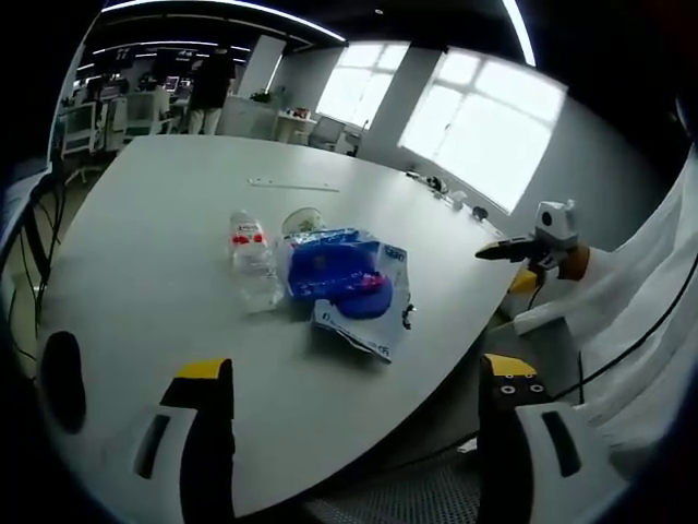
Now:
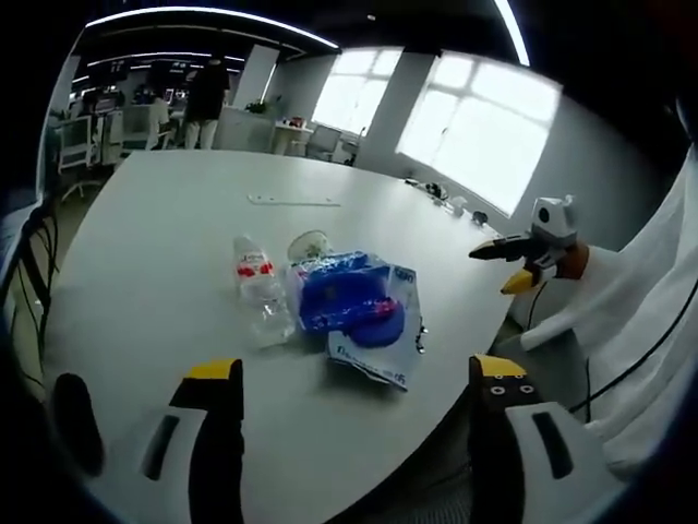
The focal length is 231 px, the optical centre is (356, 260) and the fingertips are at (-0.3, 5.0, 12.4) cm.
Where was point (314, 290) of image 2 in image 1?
[303, 258]
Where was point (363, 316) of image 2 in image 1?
[351, 287]
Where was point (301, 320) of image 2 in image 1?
[289, 286]
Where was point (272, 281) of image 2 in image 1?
[264, 249]
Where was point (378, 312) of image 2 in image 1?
[366, 285]
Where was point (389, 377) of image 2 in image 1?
[373, 347]
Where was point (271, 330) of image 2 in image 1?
[260, 294]
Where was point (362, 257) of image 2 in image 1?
[353, 233]
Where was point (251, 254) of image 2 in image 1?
[246, 225]
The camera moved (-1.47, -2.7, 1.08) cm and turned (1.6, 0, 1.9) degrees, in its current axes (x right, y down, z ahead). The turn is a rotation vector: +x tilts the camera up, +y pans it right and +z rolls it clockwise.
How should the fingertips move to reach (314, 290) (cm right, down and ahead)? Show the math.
Same point in image 1: (303, 258)
Lens distortion: small
Without the rotation = (303, 258) rotated by (-1.6, 0, -1.9) degrees = (303, 266)
Parallax in y = 266 - 290 = -24 px
Pixels from centre = 266 - 260 = 6 px
Depth = (focal length · move down - pixels from centre · move ahead) / parallax = (231 · (-2.7) - 6 · 1.08) / (-24) = (-623.7 - 6.48) / (-24) = -630.18 / (-24) = 26.3 cm
Right of the camera = (x - centre x) · depth / focal length = (314 - 356) · 26.3 / 231 = -4.8 cm
Down from the camera = (y - centre y) · depth / focal length = (290 - 260) · 26.3 / 231 = 3.4 cm
From the fingertips = (right, down, depth) - fingertips = (-4.8, 3.4, 26.3) - (-0.3, 5.0, 12.4) = (-4.5, -1.6, 13.9) cm
Is that point where the fingertips would close? no
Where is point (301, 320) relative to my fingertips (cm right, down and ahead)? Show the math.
Same point in image 1: (289, 286)
Lens distortion: too large to triangulate
Estimated depth ≈ 25.3 cm
Right of the camera ≈ -6.2 cm
Down from the camera ≈ 6.9 cm
From the fingertips = (right, down, depth) - fingertips = (-6.2, 6.9, 25.3) - (-0.3, 5.0, 12.4) = (-5.9, 1.9, 12.9) cm
Is that point where the fingertips would close? no
